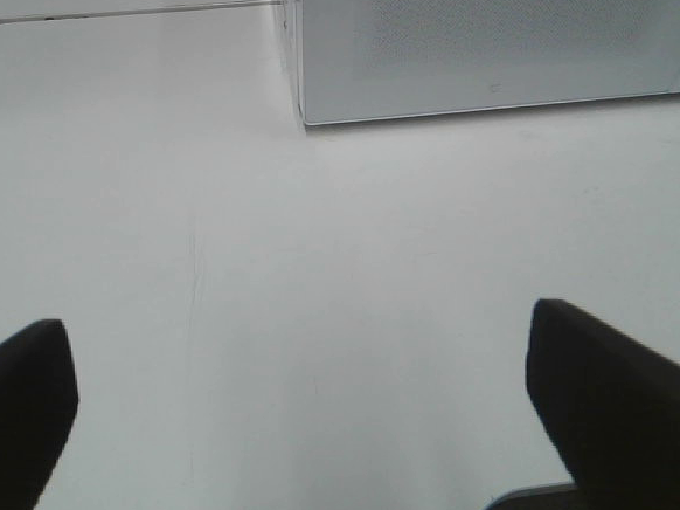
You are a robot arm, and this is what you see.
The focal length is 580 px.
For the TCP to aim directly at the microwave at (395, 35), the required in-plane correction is eight centimetres to the right and four centimetres up.
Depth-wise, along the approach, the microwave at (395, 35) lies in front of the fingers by thirty-eight centimetres.
